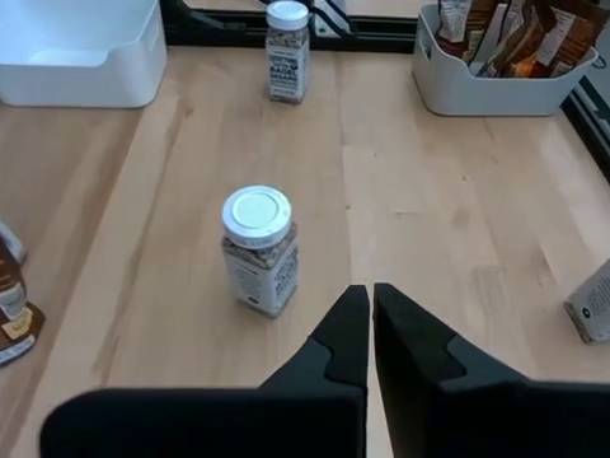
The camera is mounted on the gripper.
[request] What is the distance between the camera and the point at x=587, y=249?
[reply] 38.4 cm
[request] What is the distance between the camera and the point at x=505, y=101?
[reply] 49.1 cm
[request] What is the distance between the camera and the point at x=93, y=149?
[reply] 45.6 cm
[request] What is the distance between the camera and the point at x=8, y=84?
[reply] 47.2 cm
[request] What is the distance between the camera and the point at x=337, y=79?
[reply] 55.5 cm
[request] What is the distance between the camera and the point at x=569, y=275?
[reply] 36.7 cm
